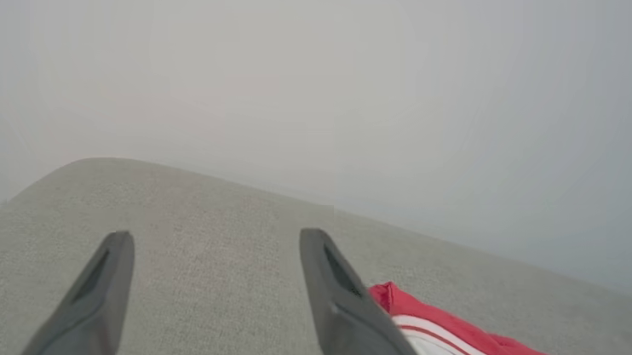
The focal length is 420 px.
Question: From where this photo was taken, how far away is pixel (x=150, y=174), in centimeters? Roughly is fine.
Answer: 45 centimeters

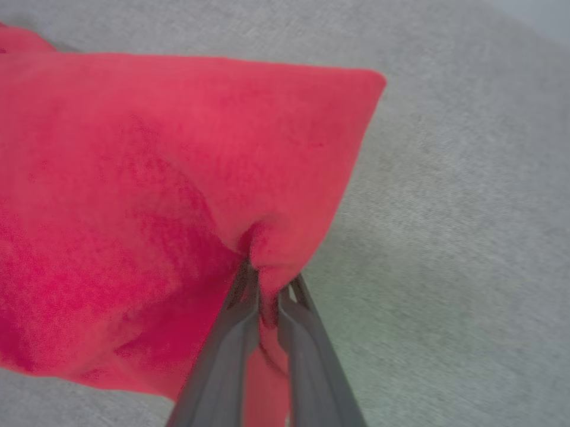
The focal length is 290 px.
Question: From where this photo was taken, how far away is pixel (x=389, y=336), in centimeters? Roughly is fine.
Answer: 14 centimeters

